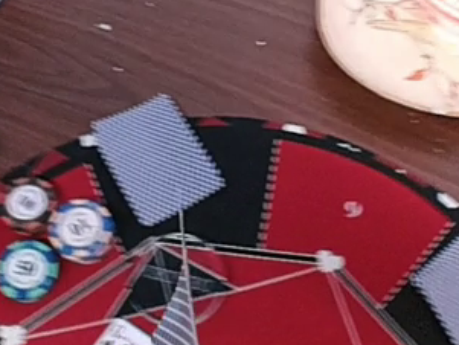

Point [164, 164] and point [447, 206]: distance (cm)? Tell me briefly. Approximately 20.8 cm.
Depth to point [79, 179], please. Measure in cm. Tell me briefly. The camera is 35.3 cm from point [79, 179].
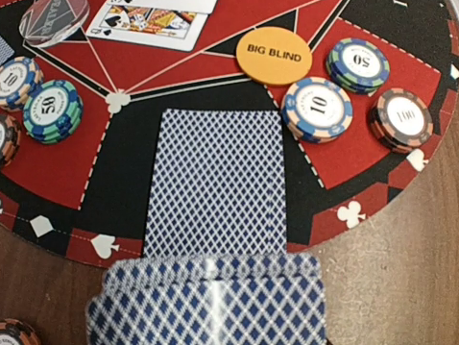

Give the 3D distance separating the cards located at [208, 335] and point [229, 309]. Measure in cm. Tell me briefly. 0.8 cm
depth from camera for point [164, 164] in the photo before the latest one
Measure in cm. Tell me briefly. 36.1 cm or so.
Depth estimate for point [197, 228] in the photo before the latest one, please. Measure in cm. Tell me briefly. The camera is 33.9 cm from point [197, 228] in the photo before the latest one.
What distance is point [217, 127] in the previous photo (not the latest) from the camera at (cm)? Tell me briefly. Approximately 38.2 cm.
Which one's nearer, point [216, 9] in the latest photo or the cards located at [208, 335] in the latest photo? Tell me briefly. The cards located at [208, 335] in the latest photo is closest.
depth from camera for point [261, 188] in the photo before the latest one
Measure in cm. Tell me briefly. Its depth is about 35.7 cm.
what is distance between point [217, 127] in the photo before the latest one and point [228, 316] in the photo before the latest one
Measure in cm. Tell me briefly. approx 14.2 cm
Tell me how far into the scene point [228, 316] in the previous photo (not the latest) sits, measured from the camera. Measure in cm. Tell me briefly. It's 30.9 cm away.
